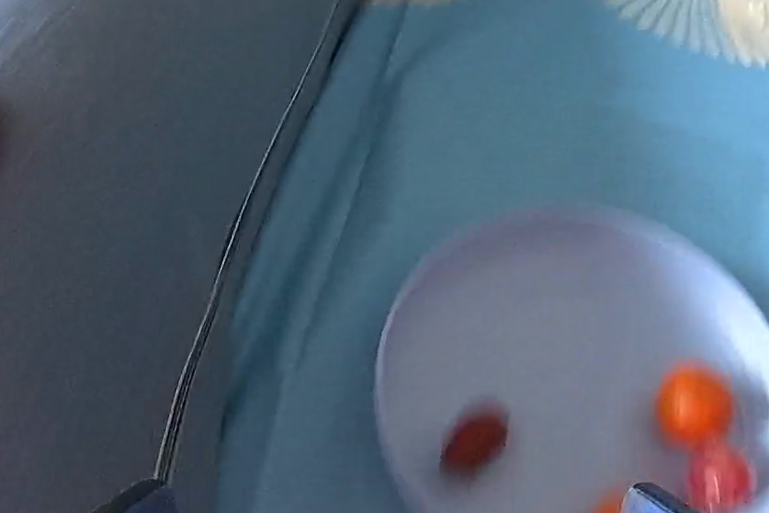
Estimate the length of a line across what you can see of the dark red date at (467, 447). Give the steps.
Actual span: about 3.5 cm
Endpoints: (442, 470), (504, 414)
Span in pixels = sqrt((504 - 442)^2 + (470 - 414)^2) = 84 px
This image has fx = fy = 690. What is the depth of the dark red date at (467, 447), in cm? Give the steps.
Depth = focal length * actual span / span in pixels = 690 * 3.5 / 84 = 28.8 cm
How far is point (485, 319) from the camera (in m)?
0.318
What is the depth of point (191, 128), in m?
0.264
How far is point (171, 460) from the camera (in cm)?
24.2
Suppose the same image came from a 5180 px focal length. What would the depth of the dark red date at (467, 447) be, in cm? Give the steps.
Depth = focal length * actual span / span in pixels = 5180 * 3.5 / 84 = 215.8 cm
